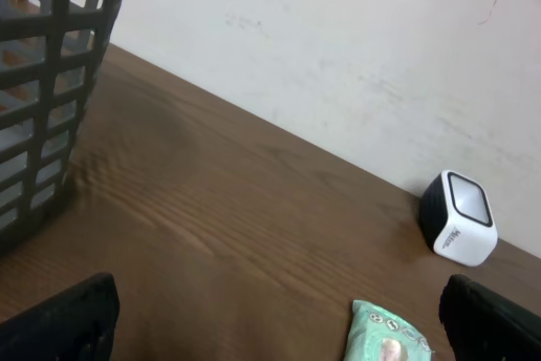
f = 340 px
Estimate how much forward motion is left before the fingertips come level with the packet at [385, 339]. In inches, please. Roughly 4.9 in
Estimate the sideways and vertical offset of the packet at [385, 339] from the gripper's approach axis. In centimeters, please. 9.1 cm right and 17.9 cm down
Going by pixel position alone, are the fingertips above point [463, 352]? Yes
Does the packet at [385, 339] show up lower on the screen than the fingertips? Yes
